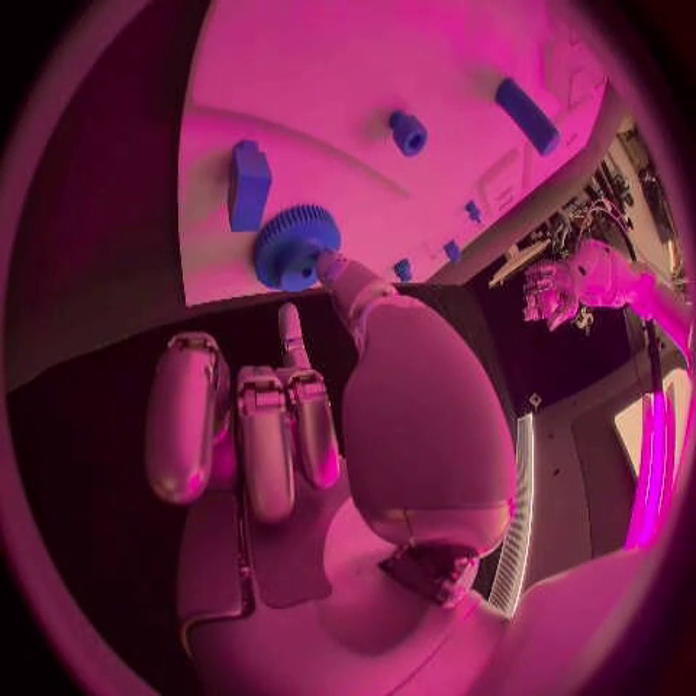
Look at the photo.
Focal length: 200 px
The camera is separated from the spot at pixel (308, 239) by 4.3 inches.
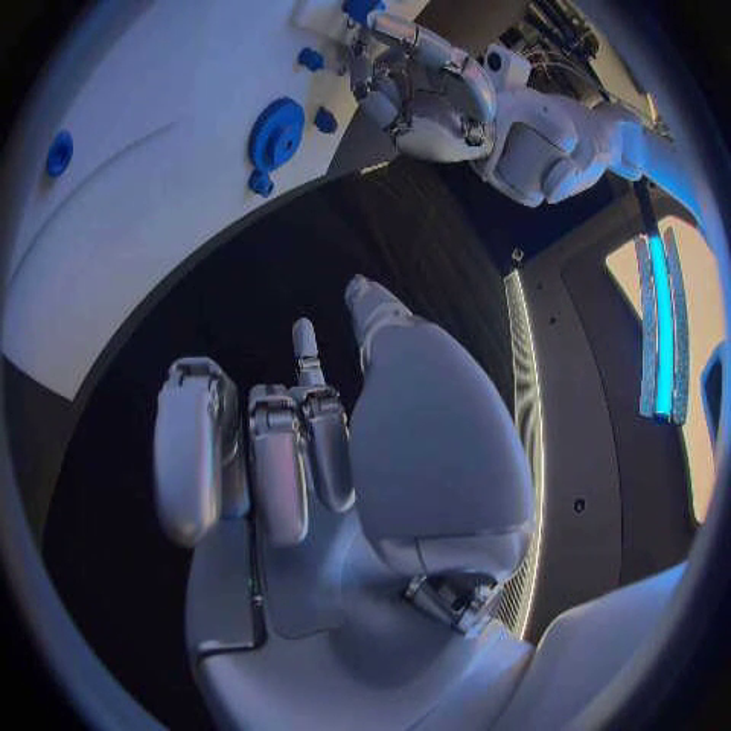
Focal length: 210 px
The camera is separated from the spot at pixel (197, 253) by 6.2 inches.
